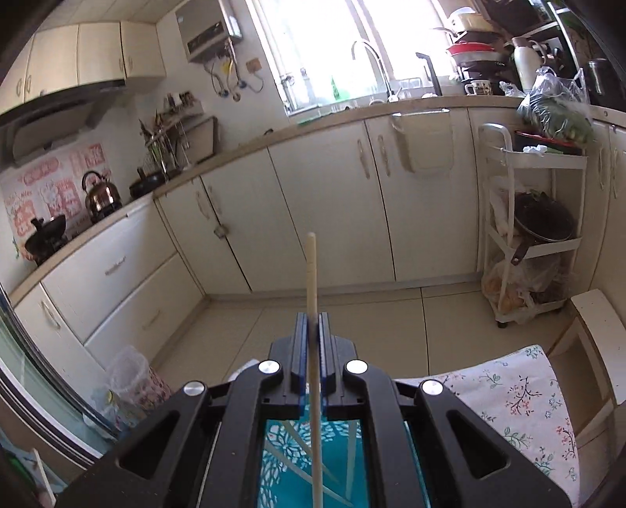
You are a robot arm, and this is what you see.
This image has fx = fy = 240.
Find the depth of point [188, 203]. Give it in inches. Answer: 41.3
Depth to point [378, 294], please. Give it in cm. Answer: 104.7
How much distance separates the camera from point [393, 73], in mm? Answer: 968
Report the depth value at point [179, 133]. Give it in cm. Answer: 129.3
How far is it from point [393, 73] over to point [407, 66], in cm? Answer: 10.2
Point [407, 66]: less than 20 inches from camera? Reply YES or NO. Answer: NO
